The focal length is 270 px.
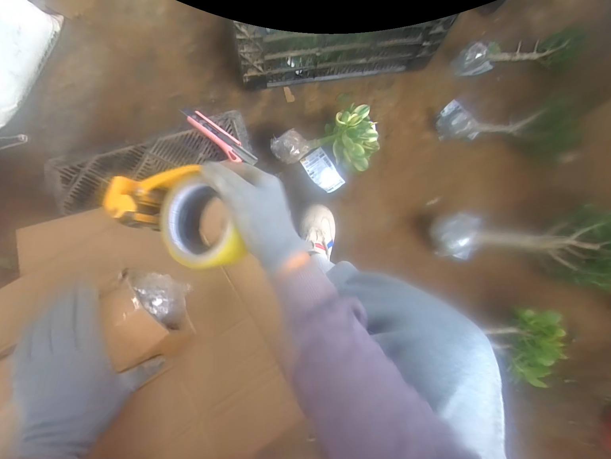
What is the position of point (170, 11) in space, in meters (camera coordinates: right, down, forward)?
(-0.439, -0.711, 0.885)

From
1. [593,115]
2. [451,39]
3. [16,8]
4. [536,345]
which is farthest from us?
[451,39]

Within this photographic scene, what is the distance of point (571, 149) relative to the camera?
856 millimetres

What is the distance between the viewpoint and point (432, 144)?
0.822 meters

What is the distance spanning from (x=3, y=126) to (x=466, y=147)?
4.592ft

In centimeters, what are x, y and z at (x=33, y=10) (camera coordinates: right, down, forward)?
(-77.0, -61.9, 76.7)

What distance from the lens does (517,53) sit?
2.862 ft

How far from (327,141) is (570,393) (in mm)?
948

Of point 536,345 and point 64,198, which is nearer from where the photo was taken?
point 64,198

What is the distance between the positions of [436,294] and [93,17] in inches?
55.19

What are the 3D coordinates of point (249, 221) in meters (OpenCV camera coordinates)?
(-0.051, -0.007, 0.247)

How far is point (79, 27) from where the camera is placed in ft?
2.876

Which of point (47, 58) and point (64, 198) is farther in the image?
point (47, 58)

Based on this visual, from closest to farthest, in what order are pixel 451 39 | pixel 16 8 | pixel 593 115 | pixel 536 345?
pixel 536 345 < pixel 16 8 < pixel 593 115 < pixel 451 39

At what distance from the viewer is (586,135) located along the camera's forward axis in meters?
0.808

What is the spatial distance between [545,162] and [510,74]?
1.085ft

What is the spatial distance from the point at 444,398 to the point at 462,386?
2.2 centimetres

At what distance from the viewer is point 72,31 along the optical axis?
87.5 centimetres

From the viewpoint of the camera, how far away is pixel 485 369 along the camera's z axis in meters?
0.272

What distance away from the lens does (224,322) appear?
0.415 meters

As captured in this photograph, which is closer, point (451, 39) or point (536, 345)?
point (536, 345)

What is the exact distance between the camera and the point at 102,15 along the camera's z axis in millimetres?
885

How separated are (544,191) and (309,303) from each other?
1.139 metres
